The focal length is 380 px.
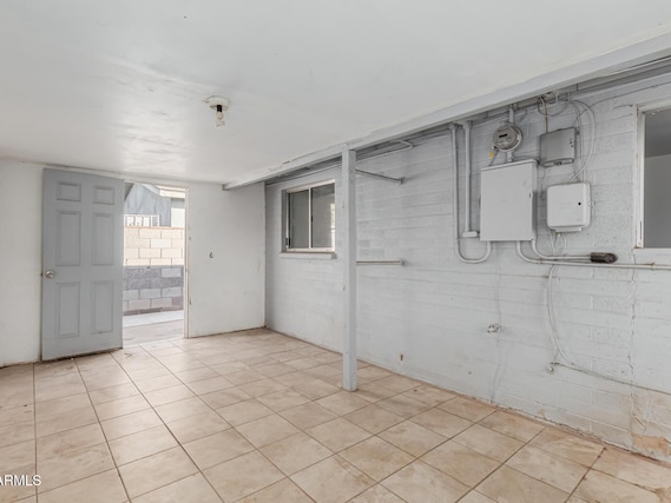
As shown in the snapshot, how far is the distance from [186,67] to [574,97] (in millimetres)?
2495

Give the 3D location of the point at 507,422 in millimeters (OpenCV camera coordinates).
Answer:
(1285, 1276, 2805)

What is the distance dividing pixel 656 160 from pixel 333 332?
4843 mm

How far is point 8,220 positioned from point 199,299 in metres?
2.38

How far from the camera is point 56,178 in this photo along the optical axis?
14.4 ft

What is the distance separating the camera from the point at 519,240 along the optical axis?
9.32 ft

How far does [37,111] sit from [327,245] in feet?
10.7

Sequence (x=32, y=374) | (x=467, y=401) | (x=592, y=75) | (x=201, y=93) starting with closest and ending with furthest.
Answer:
(x=592, y=75)
(x=201, y=93)
(x=467, y=401)
(x=32, y=374)

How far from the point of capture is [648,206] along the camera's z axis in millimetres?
5163

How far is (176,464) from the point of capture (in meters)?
2.28

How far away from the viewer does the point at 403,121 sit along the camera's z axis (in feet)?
9.81

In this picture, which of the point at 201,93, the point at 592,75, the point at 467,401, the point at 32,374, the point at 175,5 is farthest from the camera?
the point at 32,374

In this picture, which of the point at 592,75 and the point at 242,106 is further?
the point at 242,106

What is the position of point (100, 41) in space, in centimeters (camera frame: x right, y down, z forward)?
(-112, -100, 179)

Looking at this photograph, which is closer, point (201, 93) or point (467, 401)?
point (201, 93)

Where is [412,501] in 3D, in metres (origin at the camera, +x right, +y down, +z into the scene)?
(0.40, 1.30, 1.96)

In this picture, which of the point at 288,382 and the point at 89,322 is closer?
the point at 288,382

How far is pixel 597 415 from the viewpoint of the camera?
2.52 meters

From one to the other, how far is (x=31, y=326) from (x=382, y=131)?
4.46m

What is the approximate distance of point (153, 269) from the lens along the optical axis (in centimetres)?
773

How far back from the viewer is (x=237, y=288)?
5.90m

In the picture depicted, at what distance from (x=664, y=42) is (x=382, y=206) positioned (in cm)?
259

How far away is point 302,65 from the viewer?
2.07 meters
